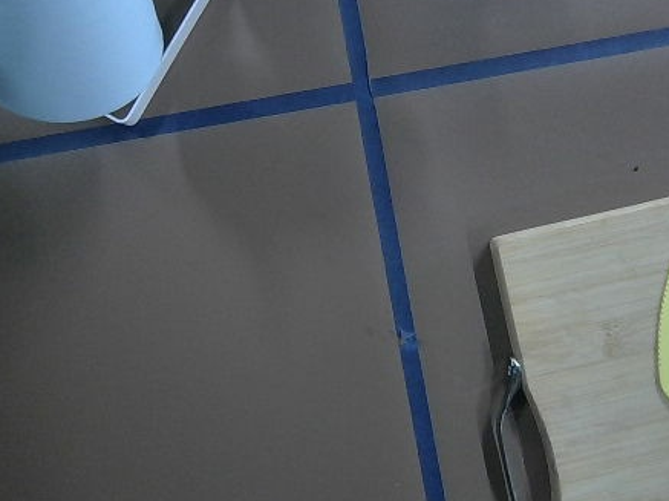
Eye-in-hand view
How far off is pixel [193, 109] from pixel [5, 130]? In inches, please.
3.9 inches
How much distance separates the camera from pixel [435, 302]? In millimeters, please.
379 millimeters
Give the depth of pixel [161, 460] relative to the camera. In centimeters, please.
38.8 centimeters
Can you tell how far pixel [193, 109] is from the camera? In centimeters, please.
38.1 centimeters
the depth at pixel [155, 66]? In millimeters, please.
294 millimeters
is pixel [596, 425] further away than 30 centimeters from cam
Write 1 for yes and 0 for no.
1
